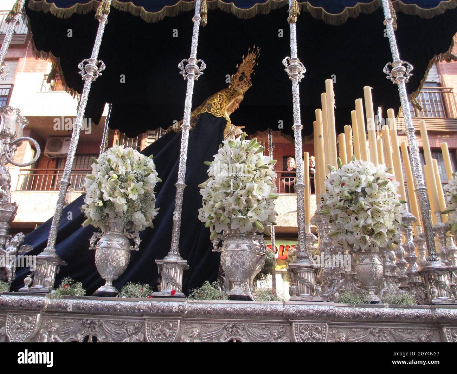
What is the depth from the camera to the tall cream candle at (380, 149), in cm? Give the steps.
Opposite edges: (379, 137), (381, 164)
Physical size across the line of sight ≈ 36.1 cm
Apparent size = √((381 − 379)² + (164 − 137)²) = 27 px
Focal length ≈ 360 px
Distance = focal length × physical size ÷ apparent size = 360 × 36.1 ÷ 27 = 481.3 cm
